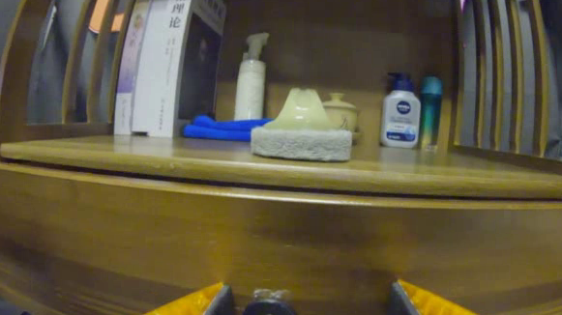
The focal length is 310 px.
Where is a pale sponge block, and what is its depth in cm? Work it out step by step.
Location: (320, 146)
Endpoints: (250, 142), (351, 146)
Span in pixels = √((351 - 250)² + (146 - 142)²) = 101 px
Real span ≈ 6.8 cm
Depth = focal length · real span / span in pixels = 310 · 6.8 / 101 = 20.9 cm
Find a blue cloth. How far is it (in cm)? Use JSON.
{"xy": [208, 128], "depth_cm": 36.2}
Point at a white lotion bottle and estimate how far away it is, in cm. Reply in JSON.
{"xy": [251, 75], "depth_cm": 45.2}
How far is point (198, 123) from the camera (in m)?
0.369
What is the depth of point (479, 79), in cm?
40.9
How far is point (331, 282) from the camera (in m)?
0.148
